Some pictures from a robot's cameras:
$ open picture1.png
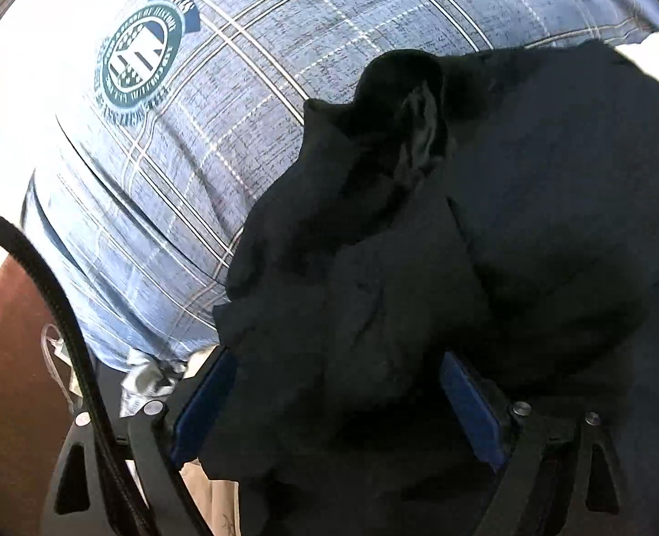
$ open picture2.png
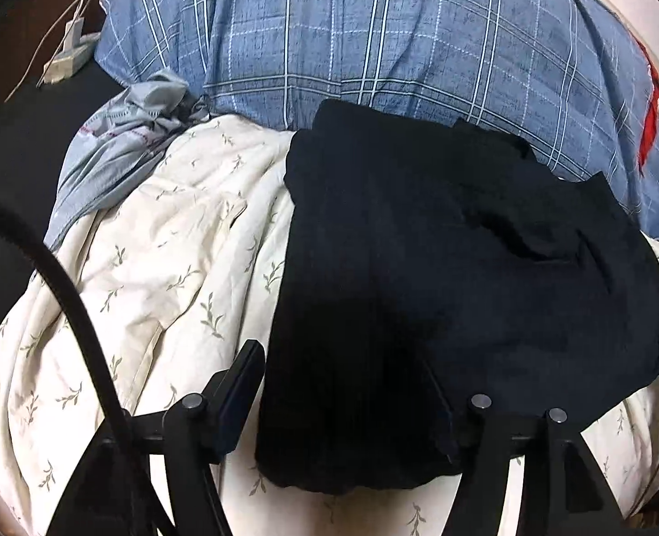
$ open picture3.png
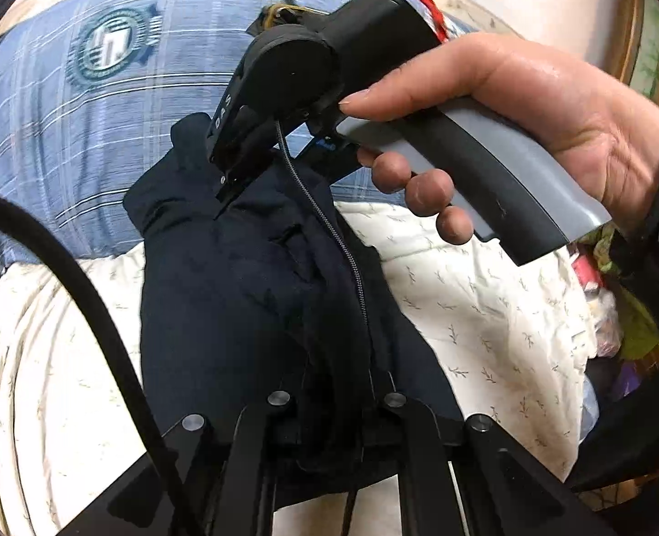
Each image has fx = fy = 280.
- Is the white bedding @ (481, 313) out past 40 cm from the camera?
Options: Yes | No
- No
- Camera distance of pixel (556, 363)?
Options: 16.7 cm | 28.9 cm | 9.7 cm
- 28.9 cm
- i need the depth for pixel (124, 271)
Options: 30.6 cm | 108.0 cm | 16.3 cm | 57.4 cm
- 30.6 cm
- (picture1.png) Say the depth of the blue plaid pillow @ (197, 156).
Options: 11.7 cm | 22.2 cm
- 22.2 cm
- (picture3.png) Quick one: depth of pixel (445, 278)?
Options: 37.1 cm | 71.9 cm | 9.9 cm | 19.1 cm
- 37.1 cm
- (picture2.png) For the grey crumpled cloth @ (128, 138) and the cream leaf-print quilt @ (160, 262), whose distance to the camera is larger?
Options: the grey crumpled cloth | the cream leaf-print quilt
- the grey crumpled cloth
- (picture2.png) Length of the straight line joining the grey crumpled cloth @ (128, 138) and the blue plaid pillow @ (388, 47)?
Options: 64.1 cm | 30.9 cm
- 30.9 cm
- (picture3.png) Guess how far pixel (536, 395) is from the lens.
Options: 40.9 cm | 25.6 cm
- 25.6 cm
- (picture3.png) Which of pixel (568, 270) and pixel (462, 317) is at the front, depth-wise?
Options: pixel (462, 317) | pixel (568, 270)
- pixel (462, 317)
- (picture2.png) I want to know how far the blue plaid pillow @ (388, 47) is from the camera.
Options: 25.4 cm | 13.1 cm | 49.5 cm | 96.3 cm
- 25.4 cm
